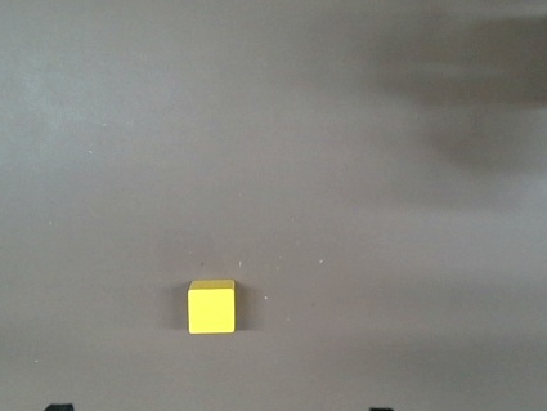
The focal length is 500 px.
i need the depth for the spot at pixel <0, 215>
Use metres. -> 0.57 m
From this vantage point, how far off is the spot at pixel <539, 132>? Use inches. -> 23 in
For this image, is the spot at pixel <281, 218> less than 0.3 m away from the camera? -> no
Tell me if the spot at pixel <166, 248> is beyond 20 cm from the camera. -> yes
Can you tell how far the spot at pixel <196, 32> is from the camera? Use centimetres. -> 56 cm
